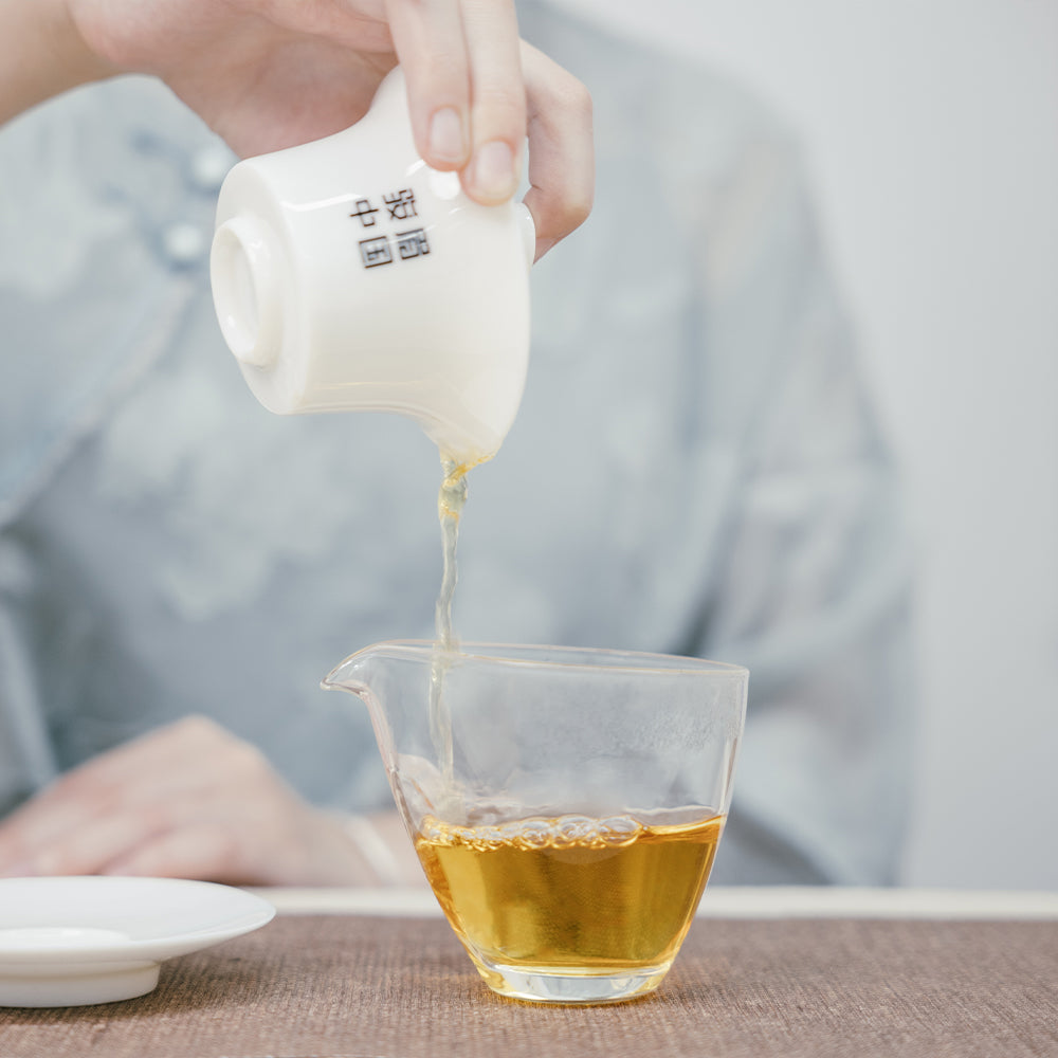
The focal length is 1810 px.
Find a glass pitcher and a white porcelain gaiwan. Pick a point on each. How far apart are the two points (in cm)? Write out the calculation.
Glass pitcher: at (559, 800), depth ≈ 41.3 cm
White porcelain gaiwan: at (376, 284), depth ≈ 39.3 cm
Difference across the image ≈ 12.2 cm
Depth difference = 41.3 − 39.3 = 2.0 cm
Straight-line distance = √(difference across the image² + depth difference²) = √(12.2² + 2.0²) = 12.4 cm
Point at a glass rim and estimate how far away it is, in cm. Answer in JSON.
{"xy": [559, 658], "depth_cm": 45.3}
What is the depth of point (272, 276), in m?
0.397
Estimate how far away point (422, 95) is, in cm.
40.9
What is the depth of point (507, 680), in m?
0.413
